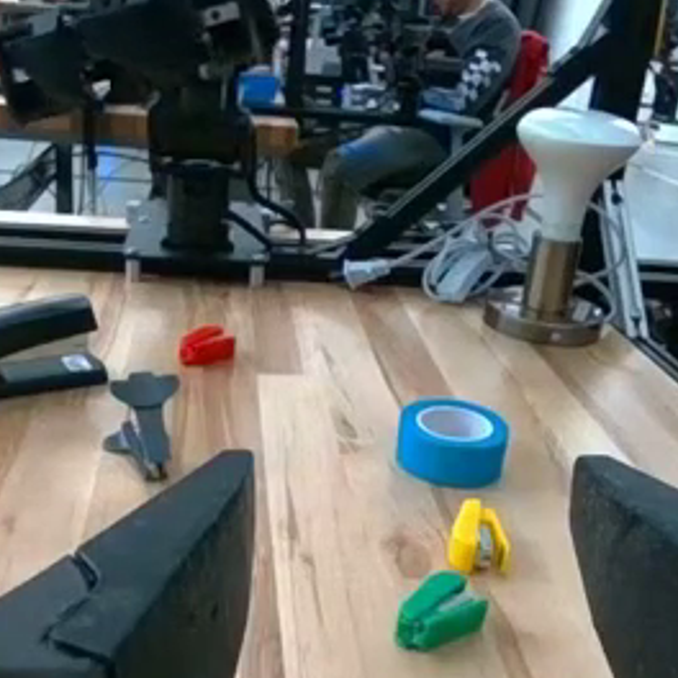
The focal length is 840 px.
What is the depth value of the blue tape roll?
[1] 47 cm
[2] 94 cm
1
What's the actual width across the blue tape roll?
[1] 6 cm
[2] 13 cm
1
